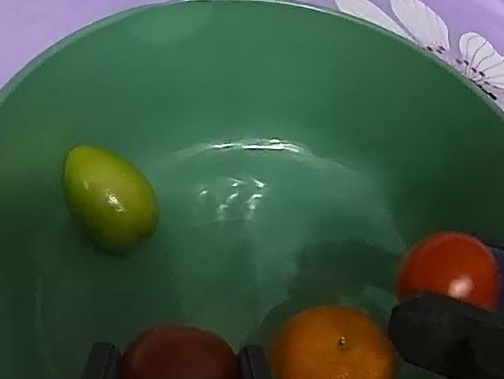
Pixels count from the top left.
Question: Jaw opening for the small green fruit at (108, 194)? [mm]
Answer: Close to 31mm.

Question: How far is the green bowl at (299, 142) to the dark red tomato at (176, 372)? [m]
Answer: About 0.155m, straight-line.

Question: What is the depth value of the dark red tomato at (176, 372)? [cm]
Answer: Looks like 10.7cm.

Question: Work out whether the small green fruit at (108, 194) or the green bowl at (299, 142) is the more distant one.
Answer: The green bowl, by depth.

